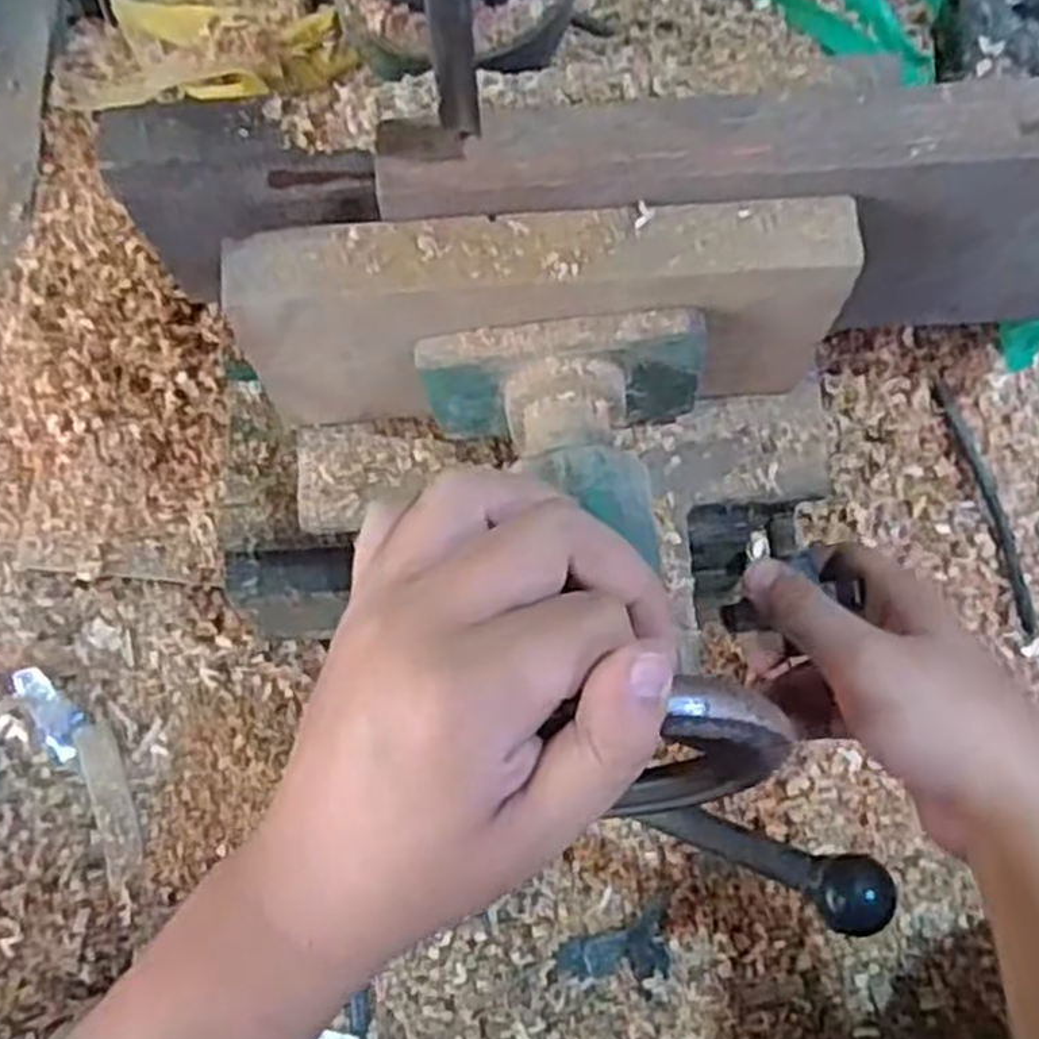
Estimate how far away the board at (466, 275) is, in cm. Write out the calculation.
Opposite edges: (226, 320), (859, 275)
True size ~ 23.6 cm
Size in pixels = sqrt((859 - 226)**2 + (320 - 275)**2) = 635 px
Focal length ~ 970 px
Depth = focal length * true size / size in pixels = 970 * 23.6 / 635 = 36.1 cm
